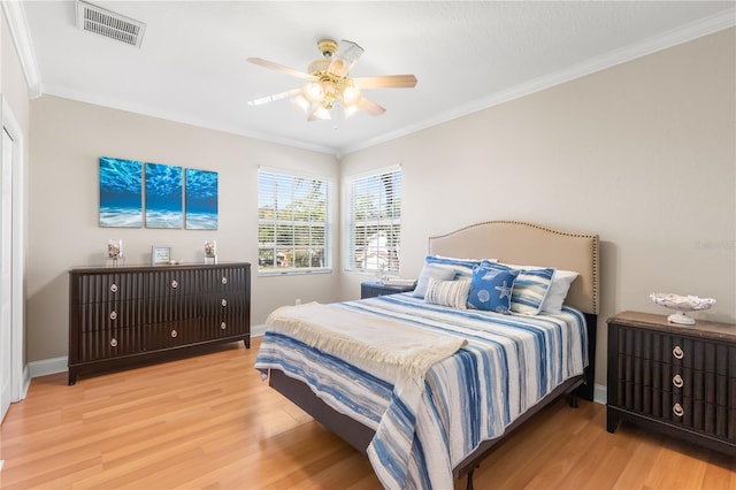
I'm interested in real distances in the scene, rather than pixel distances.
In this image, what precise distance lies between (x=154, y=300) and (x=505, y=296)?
3.17 m

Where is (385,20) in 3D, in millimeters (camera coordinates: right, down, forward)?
(114, -1439, 2230)

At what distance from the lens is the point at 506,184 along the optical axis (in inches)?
131

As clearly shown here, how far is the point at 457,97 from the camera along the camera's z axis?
341 cm

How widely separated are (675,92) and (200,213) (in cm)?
444

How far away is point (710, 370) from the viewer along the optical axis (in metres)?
1.96

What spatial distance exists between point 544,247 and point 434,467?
217 centimetres

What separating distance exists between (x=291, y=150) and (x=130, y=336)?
9.63 feet

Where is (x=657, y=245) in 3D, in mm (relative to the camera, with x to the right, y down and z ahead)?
(2049, 4, 2469)

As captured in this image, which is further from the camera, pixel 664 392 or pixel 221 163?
pixel 221 163

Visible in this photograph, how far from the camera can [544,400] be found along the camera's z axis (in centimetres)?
213

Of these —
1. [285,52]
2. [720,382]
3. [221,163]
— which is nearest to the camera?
[720,382]

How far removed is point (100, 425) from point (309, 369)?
151 centimetres

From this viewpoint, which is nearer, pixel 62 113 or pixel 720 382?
pixel 720 382

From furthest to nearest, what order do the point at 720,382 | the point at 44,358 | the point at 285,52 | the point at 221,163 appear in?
the point at 221,163 > the point at 44,358 > the point at 285,52 > the point at 720,382

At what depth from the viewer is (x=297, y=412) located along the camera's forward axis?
250 cm

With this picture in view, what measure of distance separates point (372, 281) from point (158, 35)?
11.2 ft

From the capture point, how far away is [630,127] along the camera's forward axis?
8.52ft

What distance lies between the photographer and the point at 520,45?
252cm

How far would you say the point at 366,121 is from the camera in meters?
4.09

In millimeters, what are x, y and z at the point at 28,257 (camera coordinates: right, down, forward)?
(-3005, 107, 3082)

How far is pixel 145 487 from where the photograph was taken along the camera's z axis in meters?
1.72

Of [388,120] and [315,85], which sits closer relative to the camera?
[315,85]
